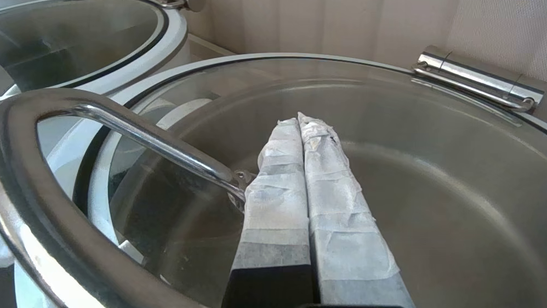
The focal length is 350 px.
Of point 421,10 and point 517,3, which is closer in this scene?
point 517,3

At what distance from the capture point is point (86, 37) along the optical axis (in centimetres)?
51.3

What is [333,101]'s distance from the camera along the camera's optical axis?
0.330 m

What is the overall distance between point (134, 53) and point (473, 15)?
346 millimetres

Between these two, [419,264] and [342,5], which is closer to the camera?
[419,264]

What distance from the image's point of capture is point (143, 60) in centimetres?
38.0

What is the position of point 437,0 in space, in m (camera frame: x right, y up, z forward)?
(0.158, 0.148, 0.331)

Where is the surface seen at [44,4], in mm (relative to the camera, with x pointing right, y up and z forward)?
(-341, 222, 509)

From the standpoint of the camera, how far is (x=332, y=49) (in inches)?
17.59

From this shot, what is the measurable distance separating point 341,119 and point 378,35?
12.9 centimetres

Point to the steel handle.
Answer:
[149, 139]

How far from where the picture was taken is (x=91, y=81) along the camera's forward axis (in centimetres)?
34.0

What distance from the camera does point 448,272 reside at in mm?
254

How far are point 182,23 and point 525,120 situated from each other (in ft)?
1.282

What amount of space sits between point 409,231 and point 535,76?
181mm

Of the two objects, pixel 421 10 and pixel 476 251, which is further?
pixel 421 10

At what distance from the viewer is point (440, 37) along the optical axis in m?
0.346

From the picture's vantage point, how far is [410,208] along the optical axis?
11.60 inches

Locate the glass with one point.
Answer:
[440,178]
